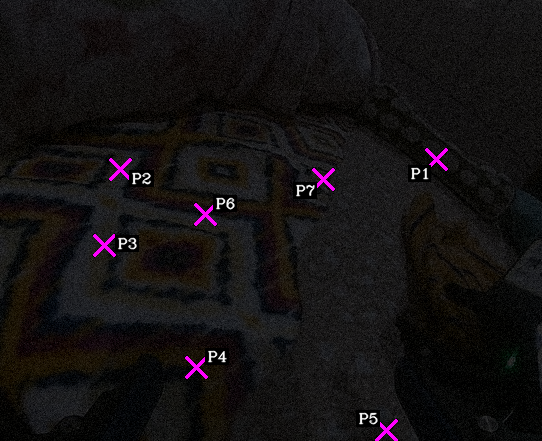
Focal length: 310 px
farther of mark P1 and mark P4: mark P1
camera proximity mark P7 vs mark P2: mark P2
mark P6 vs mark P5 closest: mark P5
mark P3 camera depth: 16.7 cm
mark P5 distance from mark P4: 11.4 cm
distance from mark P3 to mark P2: 9.4 cm
